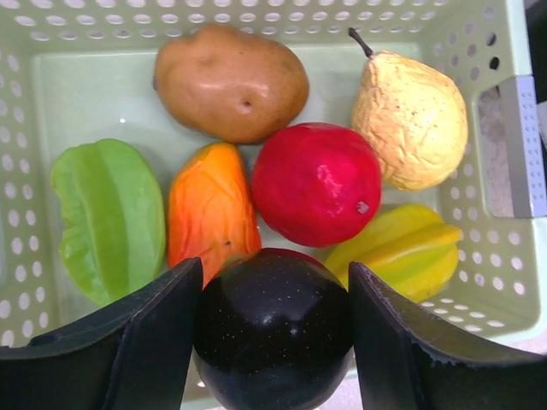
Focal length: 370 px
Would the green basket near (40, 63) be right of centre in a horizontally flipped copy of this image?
yes
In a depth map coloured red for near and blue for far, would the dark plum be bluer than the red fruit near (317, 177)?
no
